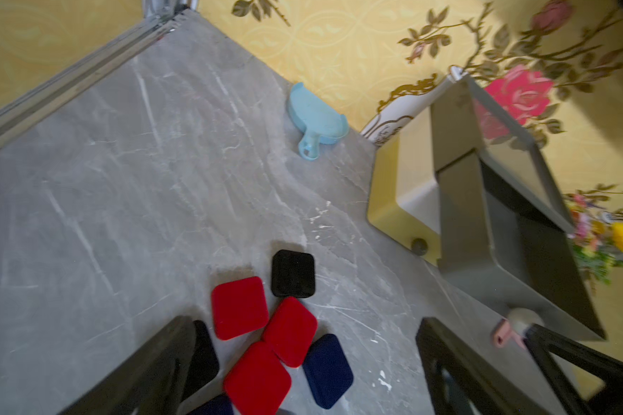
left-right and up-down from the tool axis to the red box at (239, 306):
left by 7.0cm, down by 13.6cm
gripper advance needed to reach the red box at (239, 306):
12.3cm
